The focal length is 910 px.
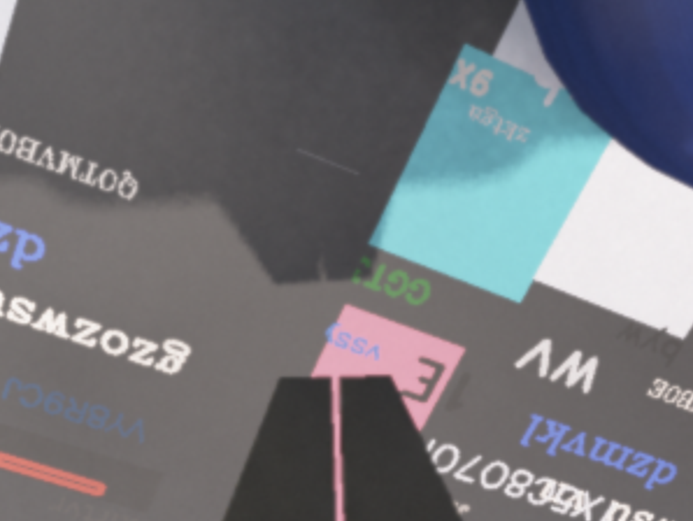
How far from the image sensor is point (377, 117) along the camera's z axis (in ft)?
0.373

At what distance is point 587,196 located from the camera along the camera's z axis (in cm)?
12.0

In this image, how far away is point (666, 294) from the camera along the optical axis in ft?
0.415

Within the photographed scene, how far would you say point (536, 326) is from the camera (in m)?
0.127

